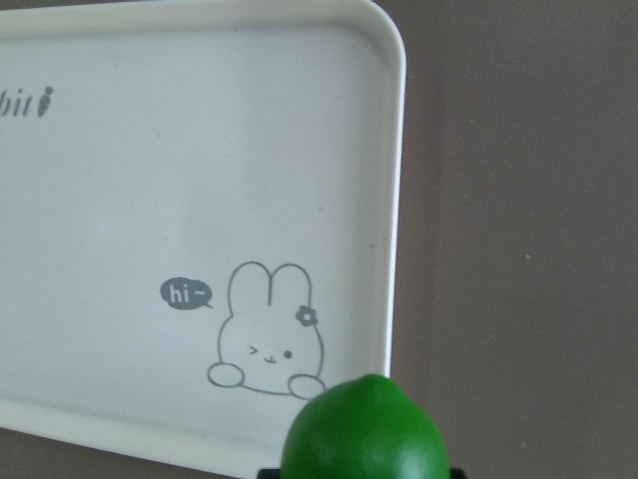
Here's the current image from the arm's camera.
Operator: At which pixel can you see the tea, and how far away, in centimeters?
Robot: I can't find the tea in this picture.
